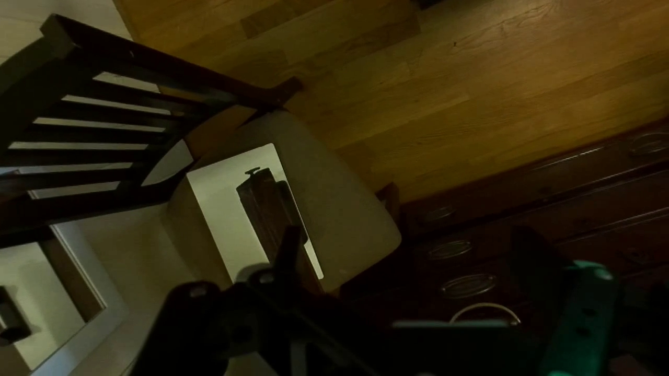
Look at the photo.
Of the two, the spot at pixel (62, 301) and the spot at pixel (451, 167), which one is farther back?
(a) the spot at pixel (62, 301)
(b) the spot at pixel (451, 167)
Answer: (b) the spot at pixel (451, 167)
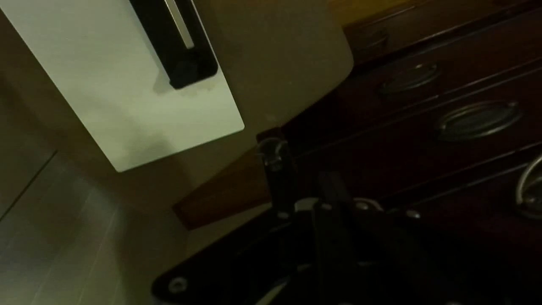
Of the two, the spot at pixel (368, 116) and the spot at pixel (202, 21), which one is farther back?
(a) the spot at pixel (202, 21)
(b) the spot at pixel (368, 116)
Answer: (b) the spot at pixel (368, 116)
